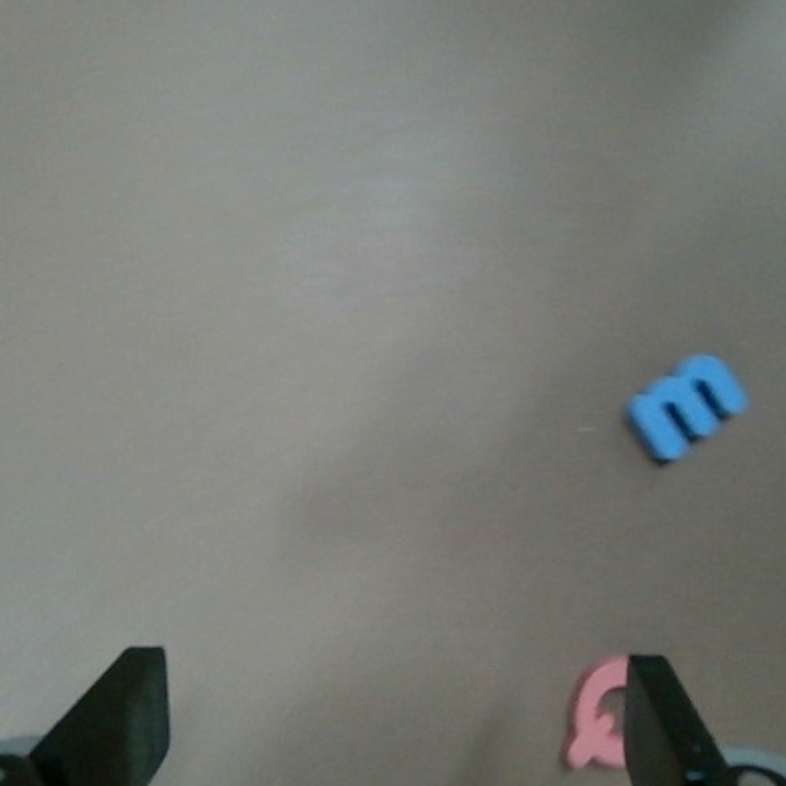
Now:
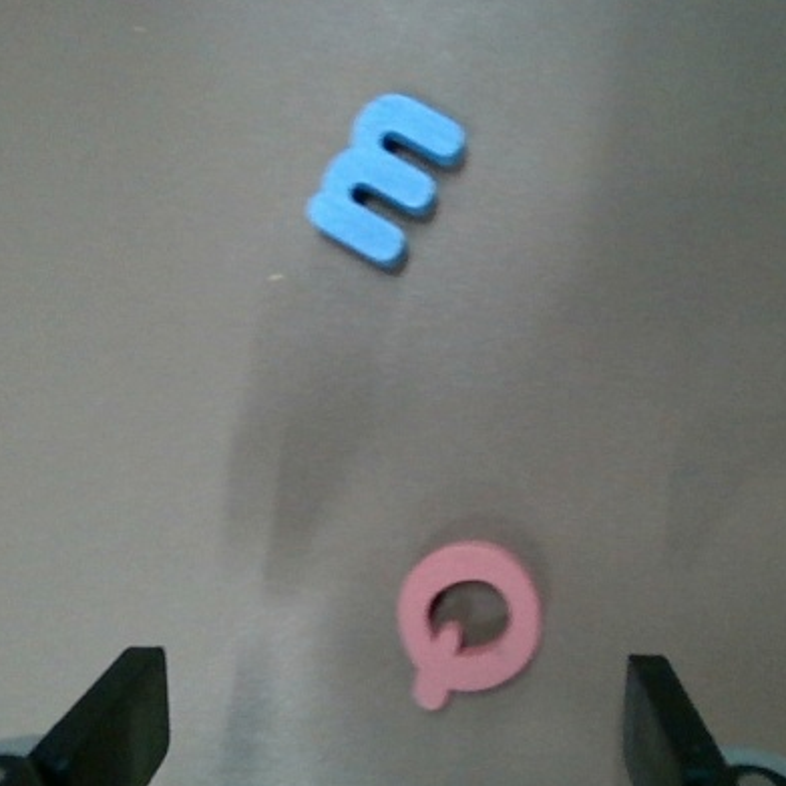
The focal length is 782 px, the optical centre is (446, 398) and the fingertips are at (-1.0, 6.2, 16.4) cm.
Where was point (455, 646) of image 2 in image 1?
[608, 728]
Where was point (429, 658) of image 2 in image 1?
[592, 730]
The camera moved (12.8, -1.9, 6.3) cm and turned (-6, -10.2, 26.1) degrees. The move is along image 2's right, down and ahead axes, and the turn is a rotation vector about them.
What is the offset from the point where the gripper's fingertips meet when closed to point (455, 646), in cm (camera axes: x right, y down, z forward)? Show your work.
Match in image 1: (608, 728)
Lens distortion: small
Corrected for the turn = (608, 728) rotated by (6, 10.2, -26.1) degrees = (866, 518)
Parallax in x = 866 − 455 = 411 px
Pixels from centre = 866 − 446 = 420 px
Depth = (focal length × move right − pixels from centre × move ahead) / parallax = (782 × 12.8 − 420 × 6.3) / 411 = (10009.6 − 2646) / 411 = 7363.6 / 411 = 17.9 cm
Right of the camera = (x − centre x) × depth / focal length = (455 − 446) × 17.9 / 782 = 0.2 cm
Down from the camera = (y − centre y) × depth / focal length = (646 − 398) × 17.9 / 782 = 5.7 cm
From the fingertips = (right, down, depth) − fingertips = (0.2, 5.7, 17.9) − (-1.0, 6.2, 16.4) = (1.2, -0.5, 1.5) cm
Would the fingertips close on that exact spot? no
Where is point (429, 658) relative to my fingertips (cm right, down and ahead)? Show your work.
Match in image 1: (592, 730)
Lens distortion: small
Corrected for the turn = (592, 730) rotated by (6, 10.2, -26.1) degrees = (851, 527)
Parallax in x = 851 − 429 = 422 px
Pixels from centre = 851 − 446 = 405 px
Depth = (focal length × move right − pixels from centre × move ahead) / parallax = (782 × 12.8 − 405 × 6.3) / 422 = (10009.6 − 2551.5) / 422 = 7458.1 / 422 = 17.7 cm
Right of the camera = (x − centre x) × depth / focal length = (429 − 446) × 17.7 / 782 = -0.4 cm
Down from the camera = (y − centre y) × depth / focal length = (658 − 398) × 17.7 / 782 = 5.9 cm
From the fingertips = (right, down, depth) − fingertips = (-0.4, 5.9, 17.7) − (-1.0, 6.2, 16.4) = (0.6, -0.3, 1.3) cm
Would the fingertips close on that exact spot? maybe
